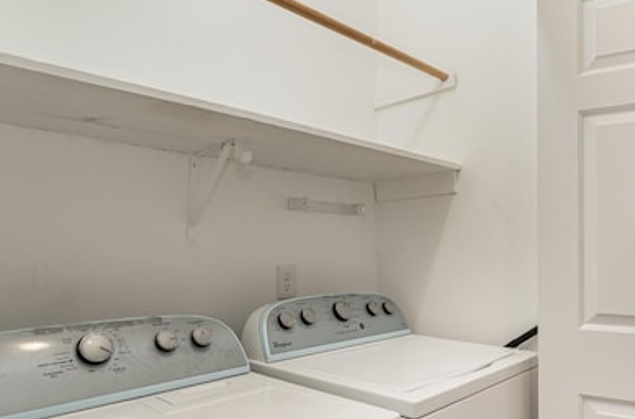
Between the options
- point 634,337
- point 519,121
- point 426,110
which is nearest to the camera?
point 634,337

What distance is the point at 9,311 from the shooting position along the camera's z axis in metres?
1.27

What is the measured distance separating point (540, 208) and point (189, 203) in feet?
3.53

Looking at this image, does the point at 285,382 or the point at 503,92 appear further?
the point at 503,92

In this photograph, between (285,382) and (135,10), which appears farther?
(135,10)

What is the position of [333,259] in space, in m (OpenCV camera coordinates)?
(0.07, 0.21, 1.97)

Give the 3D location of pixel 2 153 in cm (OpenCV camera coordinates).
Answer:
(-74, -13, 130)

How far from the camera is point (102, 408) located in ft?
3.54

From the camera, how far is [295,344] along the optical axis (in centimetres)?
148

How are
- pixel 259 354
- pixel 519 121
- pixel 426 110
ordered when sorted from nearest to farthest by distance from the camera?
pixel 259 354, pixel 519 121, pixel 426 110

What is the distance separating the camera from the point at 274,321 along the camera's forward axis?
149cm

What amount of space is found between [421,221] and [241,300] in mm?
780

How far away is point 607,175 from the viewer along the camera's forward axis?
124 cm

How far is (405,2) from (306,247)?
116 centimetres

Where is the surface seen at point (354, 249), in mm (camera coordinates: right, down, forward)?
(164, 174, 2046)

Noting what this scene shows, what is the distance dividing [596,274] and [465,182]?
2.19ft

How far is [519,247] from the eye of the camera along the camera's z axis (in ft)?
5.41

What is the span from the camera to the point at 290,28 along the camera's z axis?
194 cm

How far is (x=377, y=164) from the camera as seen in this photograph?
1749 mm

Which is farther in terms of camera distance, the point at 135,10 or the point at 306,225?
the point at 306,225

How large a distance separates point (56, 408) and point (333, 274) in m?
1.10

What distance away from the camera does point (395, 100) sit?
84.3 inches

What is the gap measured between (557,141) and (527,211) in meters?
0.37
